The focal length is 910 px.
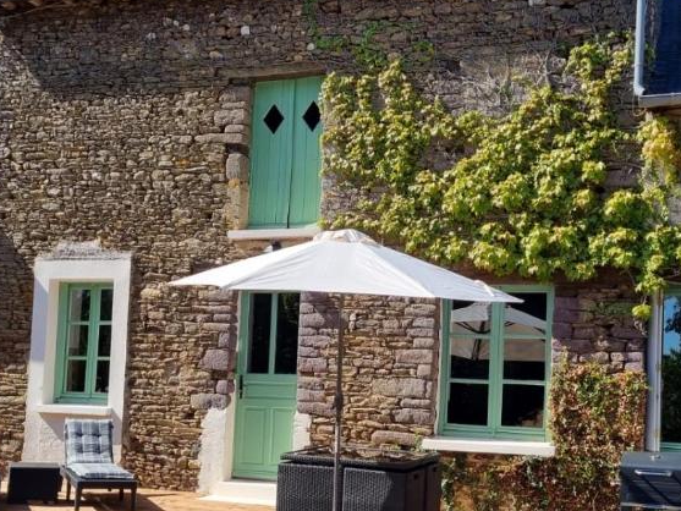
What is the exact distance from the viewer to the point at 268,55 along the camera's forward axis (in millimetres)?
8737

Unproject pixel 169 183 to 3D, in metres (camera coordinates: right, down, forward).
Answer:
(-1.66, -0.69, 8.99)

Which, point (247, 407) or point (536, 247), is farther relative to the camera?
point (247, 407)

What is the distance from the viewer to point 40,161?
962 cm

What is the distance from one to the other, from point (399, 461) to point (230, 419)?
9.24 feet

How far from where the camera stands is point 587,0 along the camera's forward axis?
25.0 ft

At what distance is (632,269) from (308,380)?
9.59ft

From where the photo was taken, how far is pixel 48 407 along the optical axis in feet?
30.0

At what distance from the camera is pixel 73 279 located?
363 inches

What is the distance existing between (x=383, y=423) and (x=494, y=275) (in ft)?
5.15

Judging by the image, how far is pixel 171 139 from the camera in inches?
356

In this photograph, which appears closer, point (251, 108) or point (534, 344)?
point (534, 344)

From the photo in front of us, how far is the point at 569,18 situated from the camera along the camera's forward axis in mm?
7657

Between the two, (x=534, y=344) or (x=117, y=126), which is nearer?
(x=534, y=344)

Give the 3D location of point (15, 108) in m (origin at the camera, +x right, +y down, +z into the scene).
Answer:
(-3.40, -1.53, 9.81)

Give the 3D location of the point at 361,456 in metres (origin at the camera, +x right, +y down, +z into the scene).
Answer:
(0.14, 1.38, 6.16)

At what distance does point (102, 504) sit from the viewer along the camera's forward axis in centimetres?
765

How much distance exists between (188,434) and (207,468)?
39 cm

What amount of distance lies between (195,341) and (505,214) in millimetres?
3159

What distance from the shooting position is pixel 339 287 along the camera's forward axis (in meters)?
5.24

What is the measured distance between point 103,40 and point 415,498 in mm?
5881
